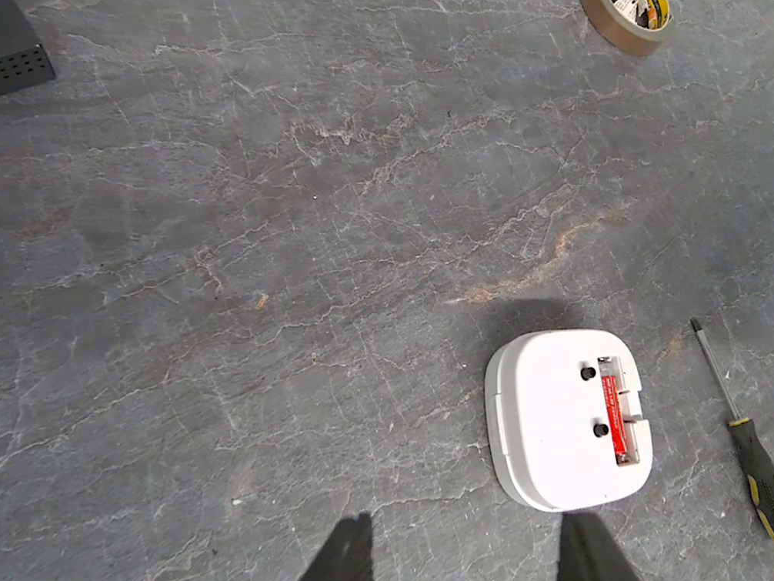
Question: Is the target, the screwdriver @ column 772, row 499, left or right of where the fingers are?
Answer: Right

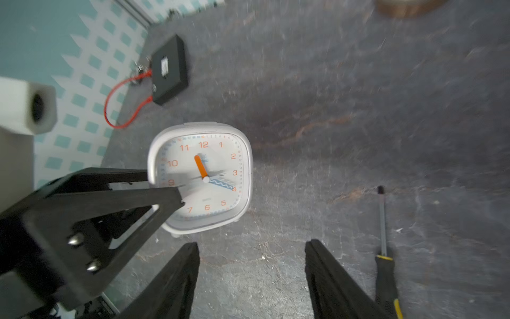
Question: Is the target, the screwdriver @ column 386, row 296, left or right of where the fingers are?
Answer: Right

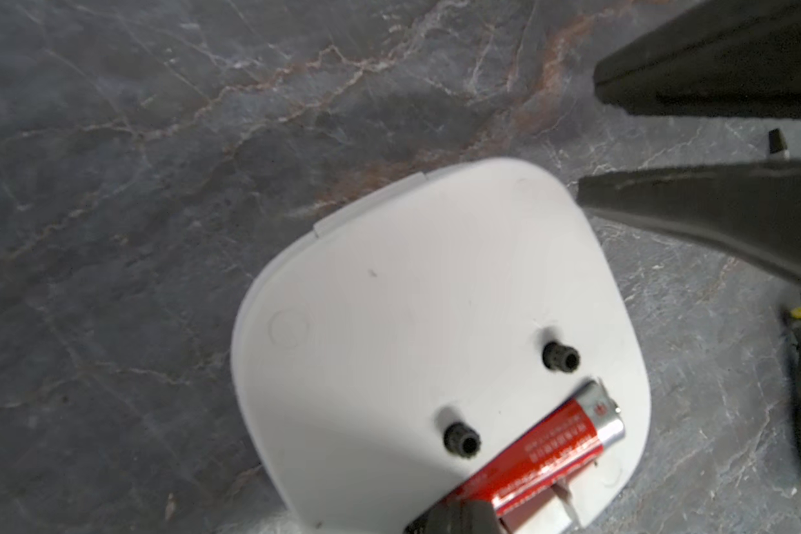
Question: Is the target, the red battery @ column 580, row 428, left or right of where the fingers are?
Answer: Right

